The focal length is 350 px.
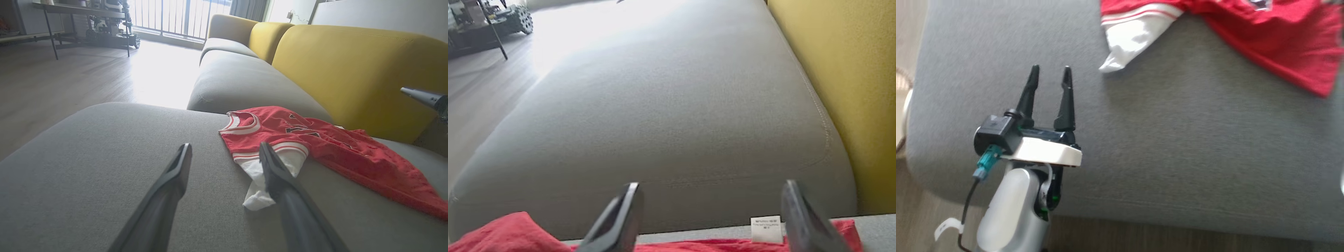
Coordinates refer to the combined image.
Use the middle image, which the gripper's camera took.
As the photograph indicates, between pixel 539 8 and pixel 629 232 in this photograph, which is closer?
pixel 629 232

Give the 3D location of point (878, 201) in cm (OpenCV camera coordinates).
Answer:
(24.7, 9.1, 39.5)

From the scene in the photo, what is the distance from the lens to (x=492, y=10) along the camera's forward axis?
256.7 centimetres

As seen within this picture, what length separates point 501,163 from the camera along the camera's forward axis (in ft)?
1.695

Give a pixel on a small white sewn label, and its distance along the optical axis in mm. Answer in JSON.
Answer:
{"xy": [768, 229], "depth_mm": 325}

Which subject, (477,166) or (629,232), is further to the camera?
(477,166)

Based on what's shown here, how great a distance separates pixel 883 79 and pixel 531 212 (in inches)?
17.58

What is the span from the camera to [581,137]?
517mm

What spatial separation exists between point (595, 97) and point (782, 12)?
539mm

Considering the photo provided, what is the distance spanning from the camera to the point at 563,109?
609 millimetres

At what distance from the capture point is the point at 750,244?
0.297 meters

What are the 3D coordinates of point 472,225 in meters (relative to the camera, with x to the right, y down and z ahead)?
(-0.261, 0.131, 0.484)

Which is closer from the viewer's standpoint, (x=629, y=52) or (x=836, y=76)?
(x=836, y=76)

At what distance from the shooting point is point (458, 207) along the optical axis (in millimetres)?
497

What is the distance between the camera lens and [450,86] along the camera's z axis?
197.9 cm

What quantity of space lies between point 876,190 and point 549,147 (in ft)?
1.432

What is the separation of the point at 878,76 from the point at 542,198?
0.428 m

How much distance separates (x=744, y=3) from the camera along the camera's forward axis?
3.284ft
